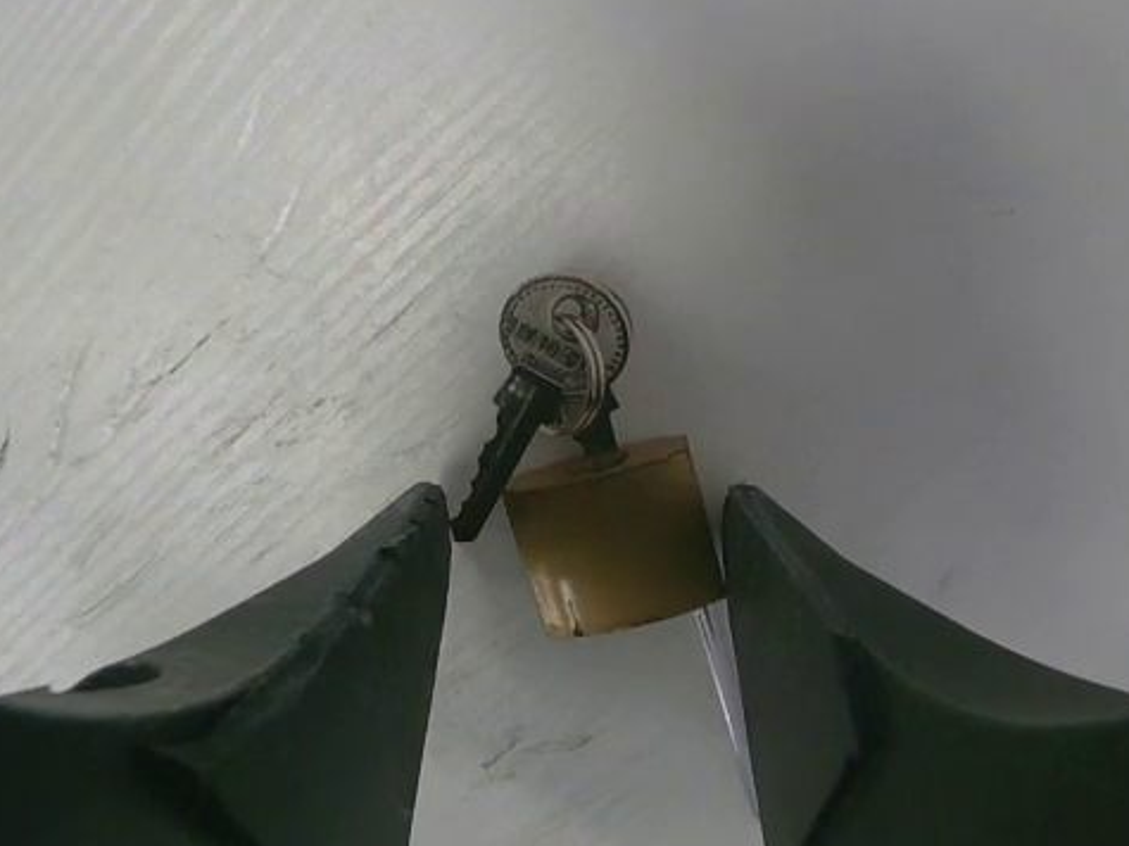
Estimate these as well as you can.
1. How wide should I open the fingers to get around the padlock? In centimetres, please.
about 2.9 cm
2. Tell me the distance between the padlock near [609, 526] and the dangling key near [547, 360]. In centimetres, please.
about 2.7 cm
